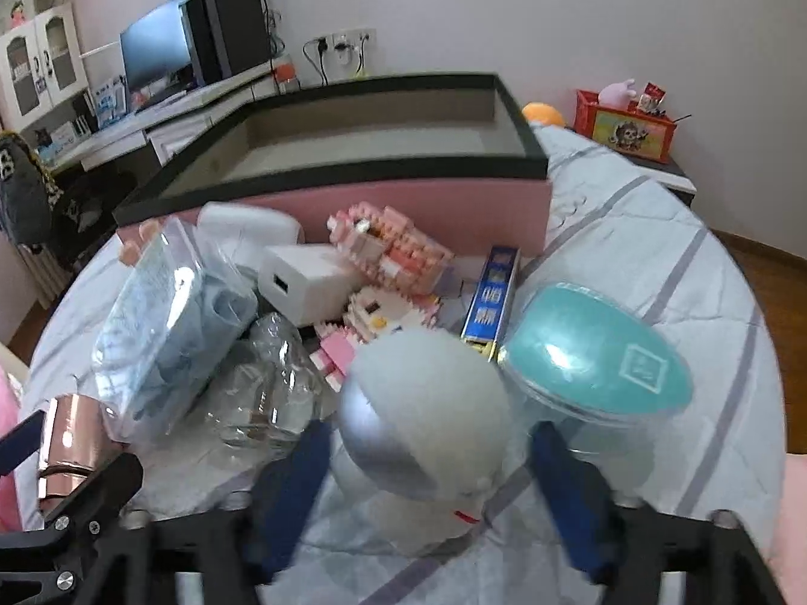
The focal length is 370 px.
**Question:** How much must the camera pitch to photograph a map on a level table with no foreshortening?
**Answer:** 45°

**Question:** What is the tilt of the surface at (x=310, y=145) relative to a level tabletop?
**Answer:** 1°

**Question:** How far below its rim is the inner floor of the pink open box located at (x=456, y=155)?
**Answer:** 53 mm

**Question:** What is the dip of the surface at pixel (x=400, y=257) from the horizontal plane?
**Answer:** 36°

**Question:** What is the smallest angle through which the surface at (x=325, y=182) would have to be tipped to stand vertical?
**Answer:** 13°

